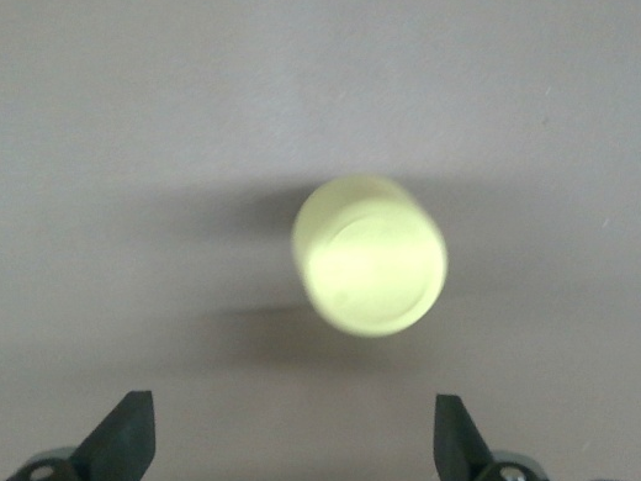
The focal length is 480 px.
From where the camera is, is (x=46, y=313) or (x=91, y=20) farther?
(x=46, y=313)

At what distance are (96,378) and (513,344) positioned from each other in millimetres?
249

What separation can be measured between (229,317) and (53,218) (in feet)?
0.375

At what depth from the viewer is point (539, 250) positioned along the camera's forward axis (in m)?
0.276

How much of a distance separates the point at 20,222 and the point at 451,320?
0.836 feet

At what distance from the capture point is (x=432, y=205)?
0.893 feet

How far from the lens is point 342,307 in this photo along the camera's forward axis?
0.193 m

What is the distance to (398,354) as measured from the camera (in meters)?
0.284

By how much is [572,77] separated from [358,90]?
0.398ft

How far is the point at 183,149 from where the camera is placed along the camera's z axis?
26.7cm

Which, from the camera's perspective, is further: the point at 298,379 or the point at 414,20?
the point at 298,379

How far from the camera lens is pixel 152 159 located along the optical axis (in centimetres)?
26.8

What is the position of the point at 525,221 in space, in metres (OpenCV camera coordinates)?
(0.119, -0.011, 0.273)

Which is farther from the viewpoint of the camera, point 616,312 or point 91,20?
point 616,312

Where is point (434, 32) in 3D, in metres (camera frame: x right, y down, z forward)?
(0.063, -0.114, 0.258)

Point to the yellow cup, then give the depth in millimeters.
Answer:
[371,254], 187 millimeters

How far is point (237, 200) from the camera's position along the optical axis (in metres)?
0.271

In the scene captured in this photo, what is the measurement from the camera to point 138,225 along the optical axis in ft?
0.895
